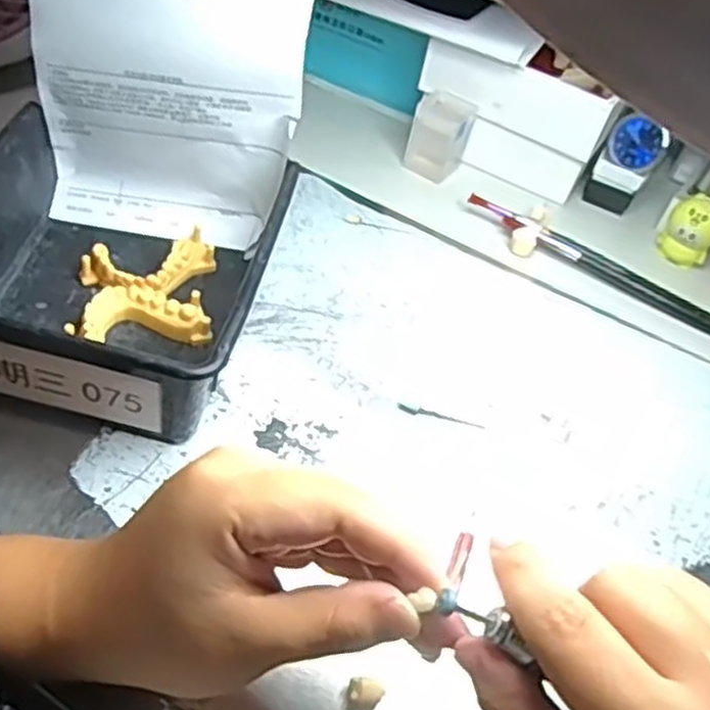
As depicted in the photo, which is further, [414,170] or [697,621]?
[414,170]

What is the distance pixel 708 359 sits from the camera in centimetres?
52.0

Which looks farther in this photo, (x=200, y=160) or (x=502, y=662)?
(x=200, y=160)

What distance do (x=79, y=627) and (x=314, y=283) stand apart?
0.28 meters

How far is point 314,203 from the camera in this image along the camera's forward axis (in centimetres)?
55.9

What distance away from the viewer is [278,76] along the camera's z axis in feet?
1.44

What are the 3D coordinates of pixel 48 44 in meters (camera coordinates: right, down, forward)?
(-0.167, -0.169, 0.438)

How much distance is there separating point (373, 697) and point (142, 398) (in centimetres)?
16.7

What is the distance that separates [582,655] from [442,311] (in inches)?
11.72

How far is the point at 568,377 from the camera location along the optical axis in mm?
481

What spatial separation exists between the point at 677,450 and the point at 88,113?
0.38m

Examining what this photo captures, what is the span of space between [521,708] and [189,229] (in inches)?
13.97

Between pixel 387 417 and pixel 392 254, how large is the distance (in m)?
0.14

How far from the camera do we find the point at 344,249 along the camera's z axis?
53.0cm

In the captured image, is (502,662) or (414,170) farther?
(414,170)

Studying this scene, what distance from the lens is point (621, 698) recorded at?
0.21 m

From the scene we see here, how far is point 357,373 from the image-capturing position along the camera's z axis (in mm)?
453

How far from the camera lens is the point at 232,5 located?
426 millimetres

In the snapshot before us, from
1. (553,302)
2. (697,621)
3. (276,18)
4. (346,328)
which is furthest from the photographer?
(553,302)

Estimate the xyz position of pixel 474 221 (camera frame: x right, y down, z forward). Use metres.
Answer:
(0.081, -0.091, 0.574)

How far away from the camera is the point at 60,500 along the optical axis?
362mm

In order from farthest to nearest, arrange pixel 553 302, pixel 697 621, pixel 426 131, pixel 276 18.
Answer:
pixel 426 131, pixel 553 302, pixel 276 18, pixel 697 621

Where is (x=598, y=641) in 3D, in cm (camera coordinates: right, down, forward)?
(6.6, 7.8, 22.6)
